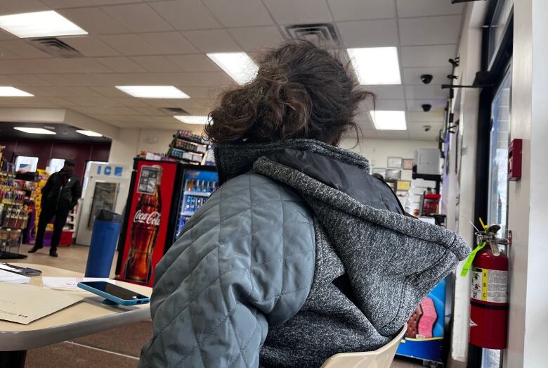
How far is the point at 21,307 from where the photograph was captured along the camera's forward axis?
830 mm

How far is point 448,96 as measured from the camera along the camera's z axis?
5.63 metres

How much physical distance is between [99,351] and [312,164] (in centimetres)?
238

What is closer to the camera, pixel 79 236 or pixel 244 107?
pixel 244 107

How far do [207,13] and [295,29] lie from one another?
936mm

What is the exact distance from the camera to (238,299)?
0.58 m

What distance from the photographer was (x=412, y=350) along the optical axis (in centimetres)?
304

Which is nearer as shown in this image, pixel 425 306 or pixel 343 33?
pixel 425 306

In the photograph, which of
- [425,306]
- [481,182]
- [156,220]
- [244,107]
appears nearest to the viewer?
[244,107]

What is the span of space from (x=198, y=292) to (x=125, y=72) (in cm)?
646

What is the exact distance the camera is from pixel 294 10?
3.93 metres

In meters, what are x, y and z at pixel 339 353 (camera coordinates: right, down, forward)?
(0.11, 0.28, 0.65)

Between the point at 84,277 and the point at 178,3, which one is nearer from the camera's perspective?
the point at 84,277

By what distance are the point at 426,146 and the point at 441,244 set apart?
329 inches

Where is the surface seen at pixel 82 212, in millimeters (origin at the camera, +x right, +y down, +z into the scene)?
(-3995, 601, 8367)

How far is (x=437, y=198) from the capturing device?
4.14m

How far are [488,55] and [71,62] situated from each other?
5735mm

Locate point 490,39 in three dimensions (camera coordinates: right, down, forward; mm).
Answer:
(1518, -1012, 2818)

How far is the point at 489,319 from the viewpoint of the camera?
4.52 feet

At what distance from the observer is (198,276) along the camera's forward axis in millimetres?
570

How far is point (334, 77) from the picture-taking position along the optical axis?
2.79 ft

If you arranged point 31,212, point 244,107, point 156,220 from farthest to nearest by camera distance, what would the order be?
point 31,212 → point 156,220 → point 244,107

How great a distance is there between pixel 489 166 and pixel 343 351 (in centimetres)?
230
